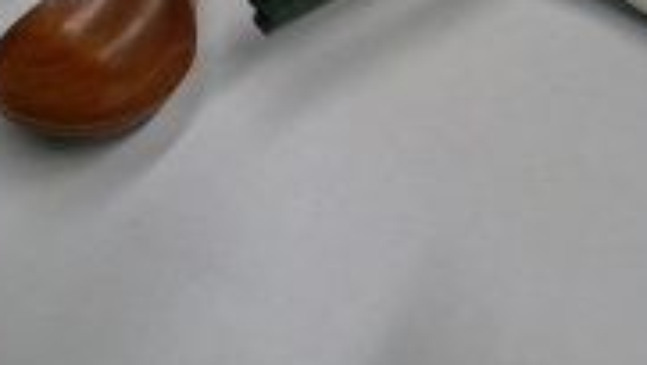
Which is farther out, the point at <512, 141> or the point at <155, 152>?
The point at <512, 141>, I'd say.
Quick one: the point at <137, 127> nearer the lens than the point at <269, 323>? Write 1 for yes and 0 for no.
0
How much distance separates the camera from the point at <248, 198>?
I'd say 18cm.
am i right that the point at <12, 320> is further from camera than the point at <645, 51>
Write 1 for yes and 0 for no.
0
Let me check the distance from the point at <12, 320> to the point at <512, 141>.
Just about 13cm.
